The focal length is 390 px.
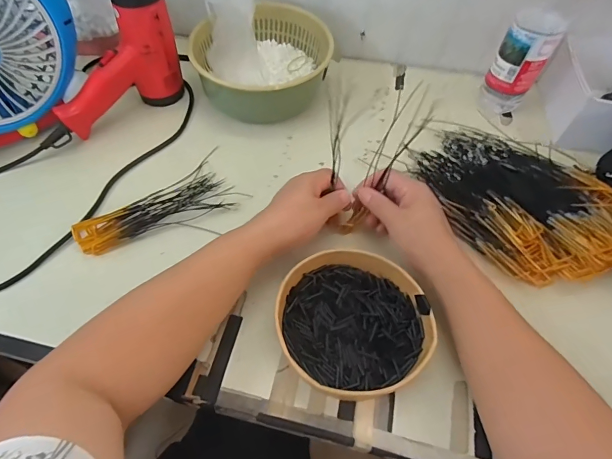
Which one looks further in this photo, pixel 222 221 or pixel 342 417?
pixel 222 221

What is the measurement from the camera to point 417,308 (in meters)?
0.393

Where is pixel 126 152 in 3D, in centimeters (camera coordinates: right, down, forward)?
(-28.6, -12.3, 59.1)

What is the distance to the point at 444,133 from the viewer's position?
58.5cm

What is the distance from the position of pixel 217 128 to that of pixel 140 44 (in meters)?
0.147

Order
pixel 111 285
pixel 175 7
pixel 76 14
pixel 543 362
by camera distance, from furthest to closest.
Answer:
pixel 175 7, pixel 76 14, pixel 111 285, pixel 543 362

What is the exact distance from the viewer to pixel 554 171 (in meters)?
0.507

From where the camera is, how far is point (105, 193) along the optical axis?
0.485 meters

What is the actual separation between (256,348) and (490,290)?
0.225 meters

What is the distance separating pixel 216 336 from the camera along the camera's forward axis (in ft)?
1.267

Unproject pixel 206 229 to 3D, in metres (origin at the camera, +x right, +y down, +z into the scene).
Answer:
(-0.122, 0.000, 0.462)

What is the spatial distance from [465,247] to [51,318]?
1.536 ft

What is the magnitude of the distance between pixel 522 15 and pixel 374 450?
23.10 inches

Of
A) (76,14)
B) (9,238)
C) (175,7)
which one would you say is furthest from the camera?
(175,7)

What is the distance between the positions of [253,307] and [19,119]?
415 mm

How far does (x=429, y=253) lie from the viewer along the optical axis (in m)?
0.390

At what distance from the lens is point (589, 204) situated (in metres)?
0.482

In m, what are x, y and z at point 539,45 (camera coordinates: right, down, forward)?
(0.301, -0.240, 0.537)

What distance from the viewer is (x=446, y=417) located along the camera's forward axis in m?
0.371

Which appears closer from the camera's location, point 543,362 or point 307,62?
point 543,362

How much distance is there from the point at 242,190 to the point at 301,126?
0.490 feet

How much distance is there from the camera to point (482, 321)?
354mm
